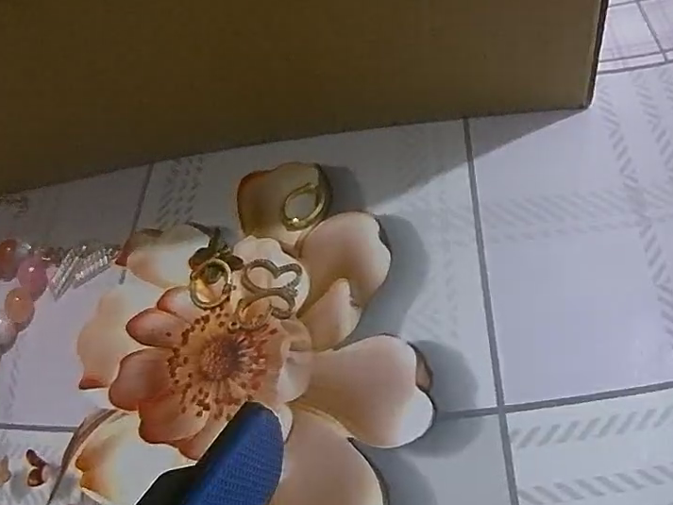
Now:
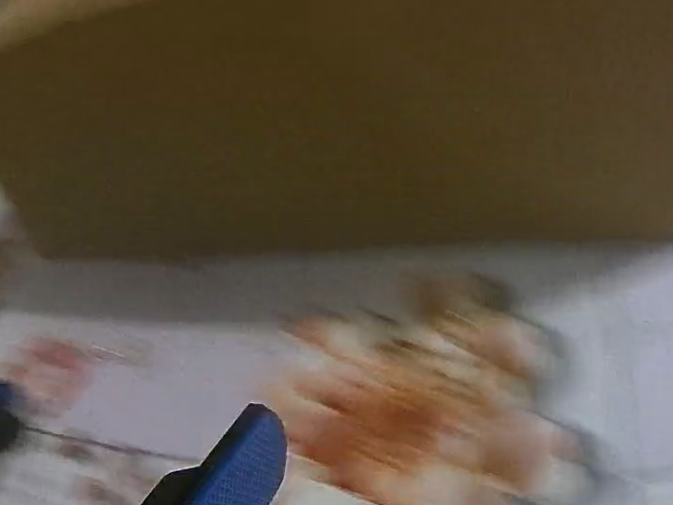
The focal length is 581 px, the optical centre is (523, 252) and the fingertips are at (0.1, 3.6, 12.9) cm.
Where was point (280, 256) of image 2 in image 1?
[114, 175]
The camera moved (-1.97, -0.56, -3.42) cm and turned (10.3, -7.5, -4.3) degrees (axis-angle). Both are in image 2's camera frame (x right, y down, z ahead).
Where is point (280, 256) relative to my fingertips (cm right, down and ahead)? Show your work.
In image 1: (114, 175)
Lens distortion: too large to triangulate
Depth ≈ 21.2 cm
Right of the camera ≈ -9.4 cm
Down from the camera ≈ 0.2 cm
From the fingertips = (right, down, depth) − fingertips = (-9.4, 0.2, 21.2) − (0.1, 3.6, 12.9) = (-9.5, -3.4, 8.3) cm
Between the fingers? no
